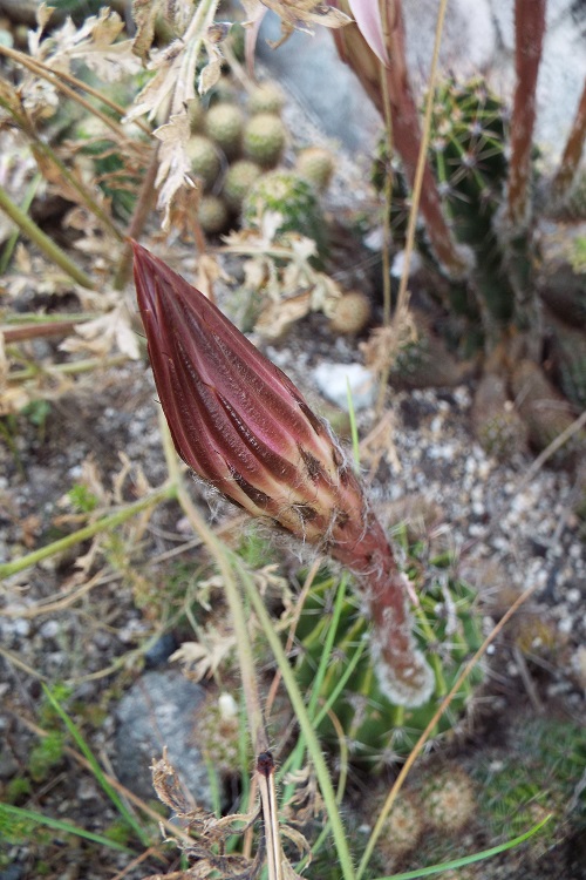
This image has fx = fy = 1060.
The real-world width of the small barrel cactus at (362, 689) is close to 0.075 m.
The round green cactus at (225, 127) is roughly 0.022 m across.
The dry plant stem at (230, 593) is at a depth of 0.379 m.
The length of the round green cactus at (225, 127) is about 0.033 m.
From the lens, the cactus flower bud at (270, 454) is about 0.277 m away.
